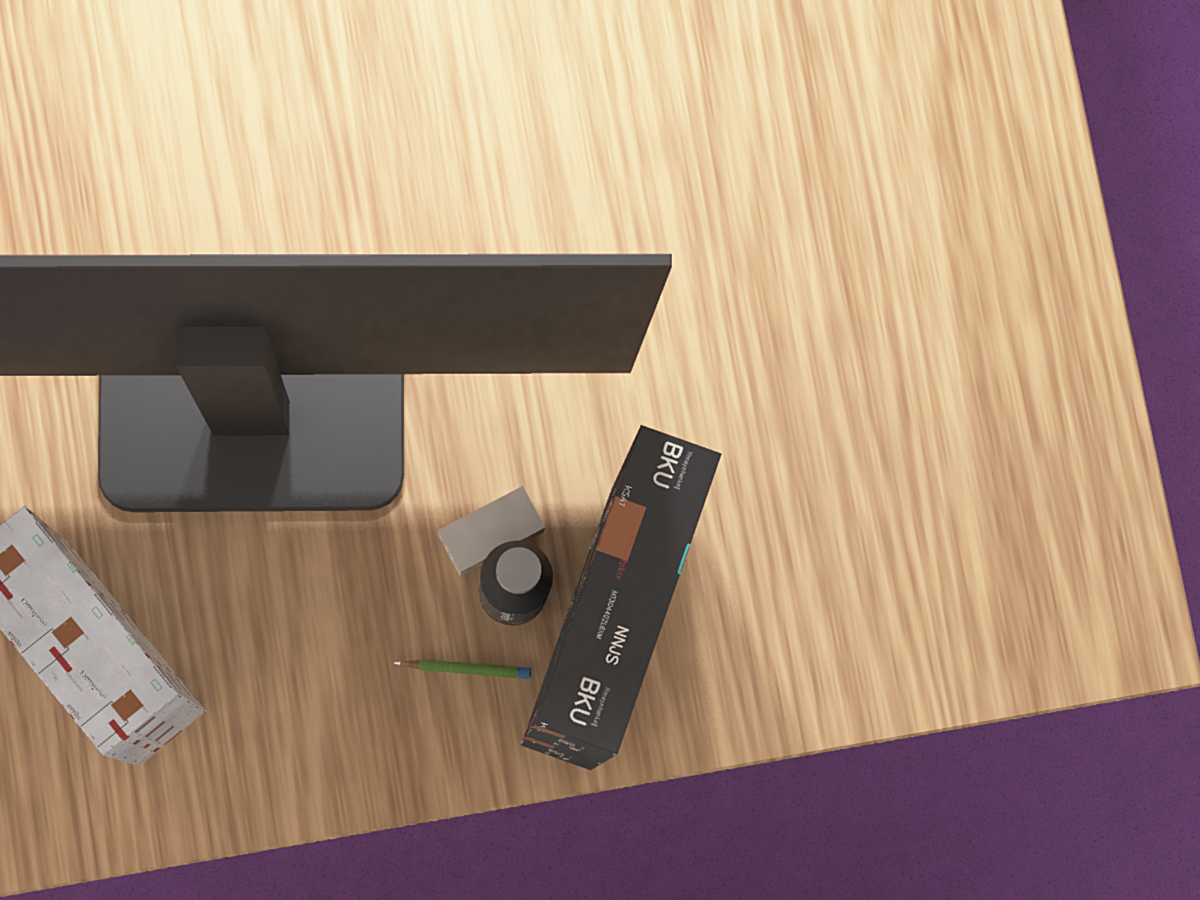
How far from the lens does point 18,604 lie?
5.498 ft

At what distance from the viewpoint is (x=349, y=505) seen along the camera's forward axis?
6.208 ft

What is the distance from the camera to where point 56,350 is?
67.27 inches

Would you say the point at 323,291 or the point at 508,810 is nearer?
the point at 323,291

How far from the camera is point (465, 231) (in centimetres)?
193.9

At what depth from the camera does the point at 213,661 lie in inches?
73.99

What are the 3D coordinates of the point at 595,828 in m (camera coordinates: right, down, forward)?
(-0.005, 0.398, 2.756)

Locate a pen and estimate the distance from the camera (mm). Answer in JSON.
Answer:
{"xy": [468, 668], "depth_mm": 1881}

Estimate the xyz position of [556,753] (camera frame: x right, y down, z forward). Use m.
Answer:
(-0.030, 0.211, 1.821)

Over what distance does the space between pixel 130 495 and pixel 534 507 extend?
0.29 m

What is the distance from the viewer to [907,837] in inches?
109.19

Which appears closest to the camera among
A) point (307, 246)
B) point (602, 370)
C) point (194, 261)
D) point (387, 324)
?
point (194, 261)

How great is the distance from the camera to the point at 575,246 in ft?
6.37

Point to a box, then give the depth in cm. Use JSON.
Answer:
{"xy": [87, 645], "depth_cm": 167.4}

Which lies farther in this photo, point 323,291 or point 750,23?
point 750,23

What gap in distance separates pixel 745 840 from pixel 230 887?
54.0 cm

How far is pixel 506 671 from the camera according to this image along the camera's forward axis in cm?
188.2

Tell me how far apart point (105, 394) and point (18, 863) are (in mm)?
339

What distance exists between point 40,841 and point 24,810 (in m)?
0.03
